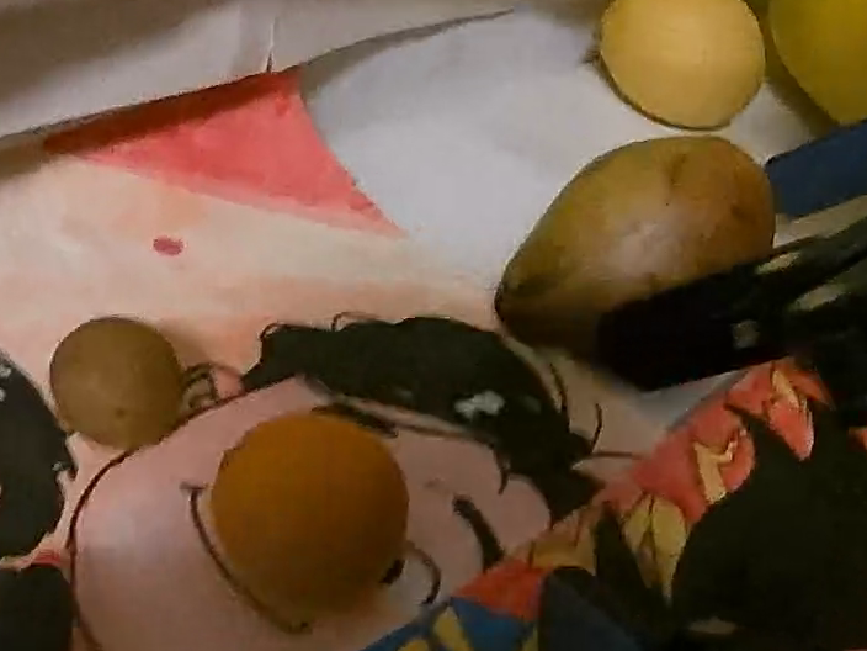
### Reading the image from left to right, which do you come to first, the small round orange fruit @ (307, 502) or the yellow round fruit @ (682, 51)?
The small round orange fruit

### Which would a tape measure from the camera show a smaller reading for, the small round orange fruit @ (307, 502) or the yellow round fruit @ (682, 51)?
The small round orange fruit

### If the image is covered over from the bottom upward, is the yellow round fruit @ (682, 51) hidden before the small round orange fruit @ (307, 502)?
No

